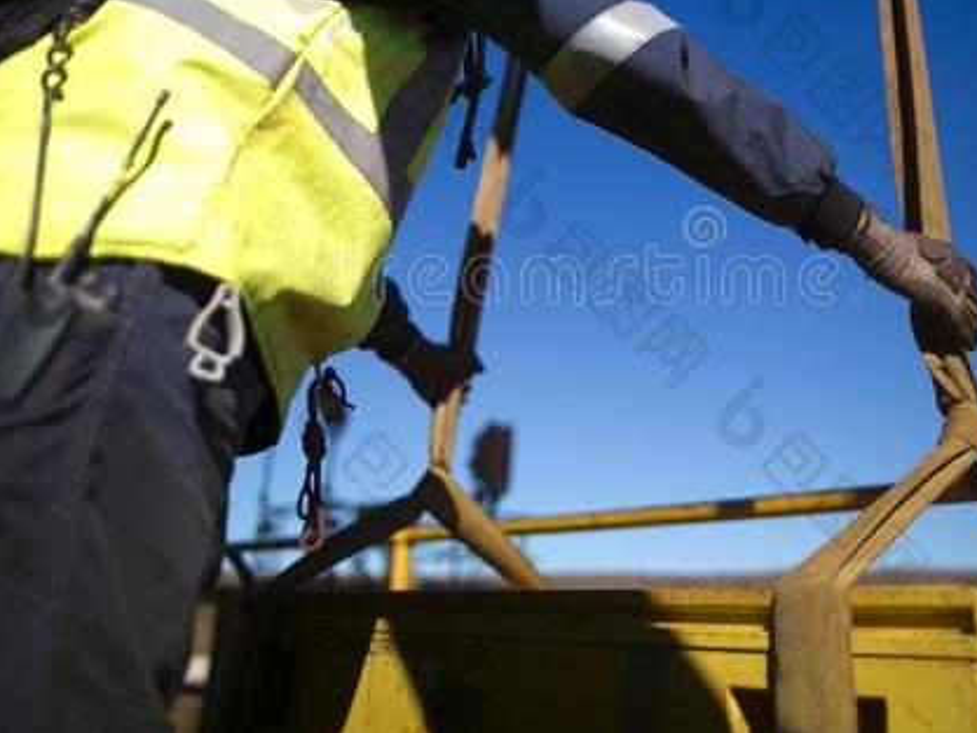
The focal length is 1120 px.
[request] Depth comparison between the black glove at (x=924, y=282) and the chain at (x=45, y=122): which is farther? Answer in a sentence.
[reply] For the black glove at (x=924, y=282) versus the chain at (x=45, y=122), the deeper object is the black glove.
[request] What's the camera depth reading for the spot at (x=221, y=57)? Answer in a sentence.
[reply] From where the picture was taken, the spot at (x=221, y=57) is about 948 mm away.
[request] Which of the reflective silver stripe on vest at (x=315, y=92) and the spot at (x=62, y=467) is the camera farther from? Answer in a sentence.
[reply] Checking the reflective silver stripe on vest at (x=315, y=92) against the spot at (x=62, y=467), the farther from the camera turns out to be the reflective silver stripe on vest at (x=315, y=92).
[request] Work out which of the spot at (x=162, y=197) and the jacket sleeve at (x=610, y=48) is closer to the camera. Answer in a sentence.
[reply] Looking at the spot at (x=162, y=197) and the jacket sleeve at (x=610, y=48), the camera sits closer to the spot at (x=162, y=197).
